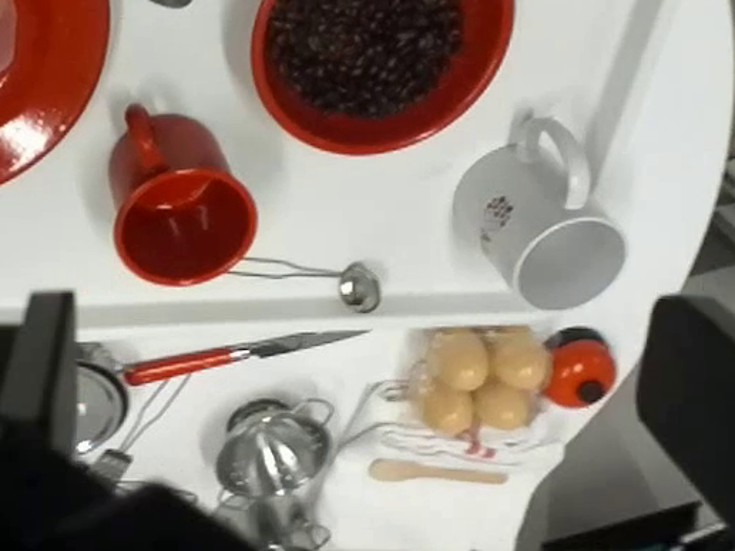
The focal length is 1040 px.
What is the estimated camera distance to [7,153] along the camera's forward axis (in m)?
0.642

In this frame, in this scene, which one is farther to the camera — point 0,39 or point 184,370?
point 184,370

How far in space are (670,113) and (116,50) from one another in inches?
16.72

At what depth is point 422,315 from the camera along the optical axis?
856mm

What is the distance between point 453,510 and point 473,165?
1.329 feet

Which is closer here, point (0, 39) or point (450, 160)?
point (0, 39)

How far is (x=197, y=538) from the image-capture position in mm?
93

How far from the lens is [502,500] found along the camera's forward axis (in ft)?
3.524

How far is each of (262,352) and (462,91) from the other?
0.276 m

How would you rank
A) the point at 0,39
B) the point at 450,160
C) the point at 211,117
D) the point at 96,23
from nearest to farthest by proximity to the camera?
1. the point at 0,39
2. the point at 96,23
3. the point at 211,117
4. the point at 450,160

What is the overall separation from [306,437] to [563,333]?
237mm

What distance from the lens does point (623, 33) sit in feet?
2.505

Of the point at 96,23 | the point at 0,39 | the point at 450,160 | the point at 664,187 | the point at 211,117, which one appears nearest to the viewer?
the point at 0,39

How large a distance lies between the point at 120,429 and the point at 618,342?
17.67 inches

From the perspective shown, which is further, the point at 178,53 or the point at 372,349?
the point at 372,349

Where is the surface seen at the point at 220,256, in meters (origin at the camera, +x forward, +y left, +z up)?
(0.679, 0.096, 0.012)

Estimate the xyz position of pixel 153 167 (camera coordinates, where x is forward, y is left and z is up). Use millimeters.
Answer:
(628, 130, 66)

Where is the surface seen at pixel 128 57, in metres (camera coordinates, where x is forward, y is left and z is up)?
(0.650, 0.151, 0.140)

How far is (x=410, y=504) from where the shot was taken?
1.035m

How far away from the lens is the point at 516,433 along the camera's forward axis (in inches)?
39.88

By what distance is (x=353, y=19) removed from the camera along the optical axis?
0.658 metres

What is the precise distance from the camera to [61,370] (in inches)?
5.07

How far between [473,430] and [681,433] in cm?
83.8
